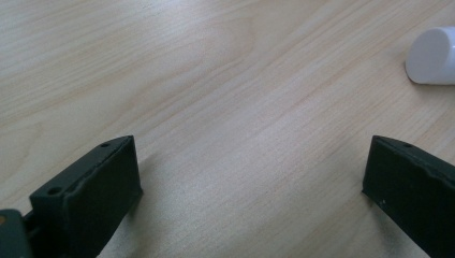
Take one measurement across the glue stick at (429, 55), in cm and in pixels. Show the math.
Physical size ≈ 2.5 cm
Edges: (429, 29), (429, 84)
Size in pixels = 84 − 29 = 55 px
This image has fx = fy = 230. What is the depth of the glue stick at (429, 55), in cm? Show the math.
Distance from the camera = focal length × physical size / size in pixels = 230 × 2.5 / 55 = 10.5 cm
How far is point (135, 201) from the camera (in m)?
0.096
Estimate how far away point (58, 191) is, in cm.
5.5
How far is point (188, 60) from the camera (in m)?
0.130
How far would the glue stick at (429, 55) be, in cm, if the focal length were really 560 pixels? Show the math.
Distance from the camera = focal length × physical size / size in pixels = 560 × 2.5 / 55 = 25.5 cm
